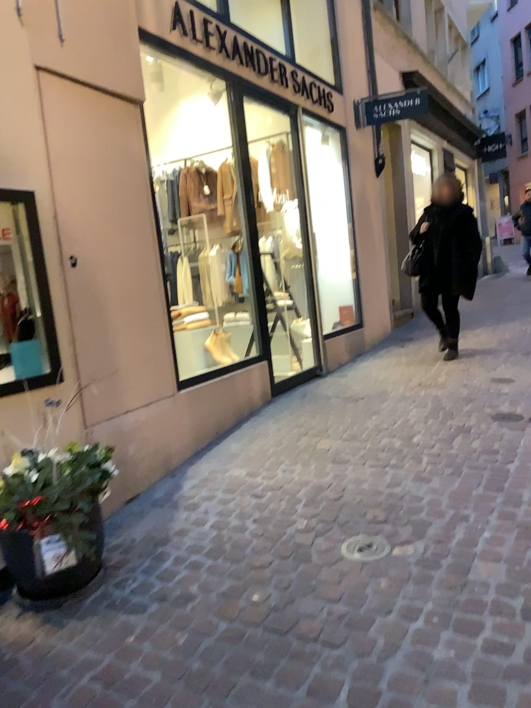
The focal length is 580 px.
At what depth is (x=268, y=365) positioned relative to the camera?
4688 millimetres

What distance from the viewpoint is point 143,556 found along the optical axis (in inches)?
102

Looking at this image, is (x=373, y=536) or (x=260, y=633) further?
(x=373, y=536)

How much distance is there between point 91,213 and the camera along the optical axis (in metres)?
3.05

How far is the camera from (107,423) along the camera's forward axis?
3096mm

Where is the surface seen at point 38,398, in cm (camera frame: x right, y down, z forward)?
(-94, 22, 244)

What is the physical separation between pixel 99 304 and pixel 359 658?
6.89 feet

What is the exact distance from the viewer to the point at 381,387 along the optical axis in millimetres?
4781

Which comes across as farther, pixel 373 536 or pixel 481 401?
pixel 481 401

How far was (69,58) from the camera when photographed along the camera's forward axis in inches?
115

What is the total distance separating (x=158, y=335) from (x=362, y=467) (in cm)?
141

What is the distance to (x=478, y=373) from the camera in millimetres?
4848

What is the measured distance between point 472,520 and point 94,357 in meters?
1.99

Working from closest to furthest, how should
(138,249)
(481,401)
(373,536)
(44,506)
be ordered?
1. (44,506)
2. (373,536)
3. (138,249)
4. (481,401)

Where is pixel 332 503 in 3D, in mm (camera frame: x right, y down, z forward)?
(332, 770, 2865)

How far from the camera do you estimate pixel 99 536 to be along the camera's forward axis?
2359mm

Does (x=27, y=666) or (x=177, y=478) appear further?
(x=177, y=478)

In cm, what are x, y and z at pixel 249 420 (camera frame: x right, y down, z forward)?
(-11, 54, 423)

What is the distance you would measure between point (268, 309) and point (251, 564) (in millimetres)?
2650

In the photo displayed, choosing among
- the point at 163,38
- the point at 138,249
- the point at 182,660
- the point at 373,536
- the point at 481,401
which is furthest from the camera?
the point at 481,401

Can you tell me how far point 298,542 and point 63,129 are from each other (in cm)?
225

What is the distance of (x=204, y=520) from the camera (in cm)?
285

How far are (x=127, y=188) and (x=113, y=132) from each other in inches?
11.8
